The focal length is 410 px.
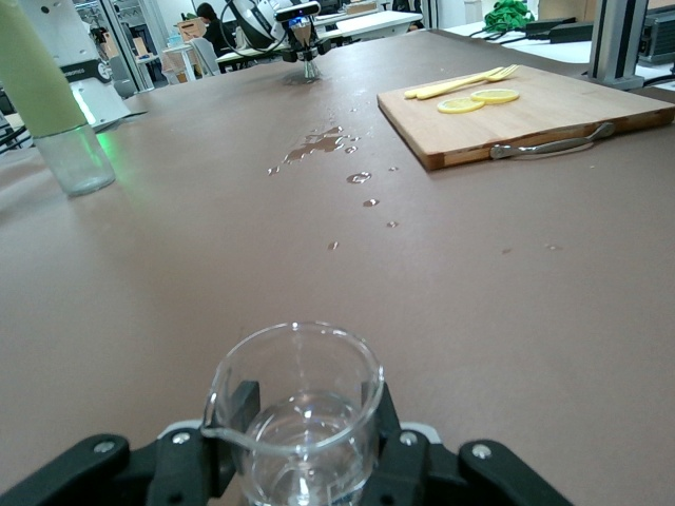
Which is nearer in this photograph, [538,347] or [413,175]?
[538,347]

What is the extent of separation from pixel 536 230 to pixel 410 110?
0.316 m

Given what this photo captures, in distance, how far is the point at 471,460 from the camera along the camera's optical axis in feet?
0.340

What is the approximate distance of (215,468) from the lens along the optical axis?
3.72 inches

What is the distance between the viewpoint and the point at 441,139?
418 millimetres

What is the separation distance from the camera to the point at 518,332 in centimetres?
20.3

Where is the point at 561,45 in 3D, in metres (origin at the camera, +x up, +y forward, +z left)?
(0.427, 0.826, -0.452)

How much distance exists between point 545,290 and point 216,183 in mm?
383

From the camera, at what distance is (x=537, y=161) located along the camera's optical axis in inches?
14.53

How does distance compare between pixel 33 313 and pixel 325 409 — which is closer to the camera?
pixel 325 409

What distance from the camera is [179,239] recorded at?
373 millimetres

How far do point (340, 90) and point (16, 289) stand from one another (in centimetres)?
67.7

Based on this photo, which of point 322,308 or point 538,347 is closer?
point 538,347

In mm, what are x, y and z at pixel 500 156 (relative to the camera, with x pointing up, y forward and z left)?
(93, 387, -152)

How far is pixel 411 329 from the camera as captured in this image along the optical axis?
0.719ft

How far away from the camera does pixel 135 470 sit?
105 mm

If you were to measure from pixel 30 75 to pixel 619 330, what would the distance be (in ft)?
2.089

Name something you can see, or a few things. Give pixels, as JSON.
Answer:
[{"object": "clear glass beaker", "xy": [301, 407]}]
